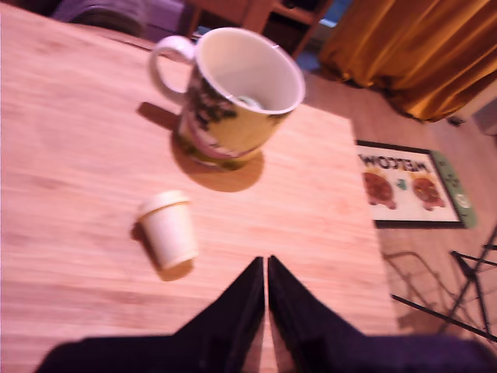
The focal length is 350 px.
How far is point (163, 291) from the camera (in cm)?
22.2
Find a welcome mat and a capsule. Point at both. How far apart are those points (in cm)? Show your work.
Welcome mat: pixel (404, 183), depth ~ 163.1 cm
Capsule: pixel (168, 228), depth ~ 21.4 cm
Difference in the image plane ~ 76.1 cm
Depth difference = 163.1 - 21.4 = 141.7 cm
Distance = sqrt(difference in the image plane**2 + depth difference**2) = sqrt(76.1**2 + 141.7**2) = 160.8 cm
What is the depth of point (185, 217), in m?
0.222
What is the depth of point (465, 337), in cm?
127.9
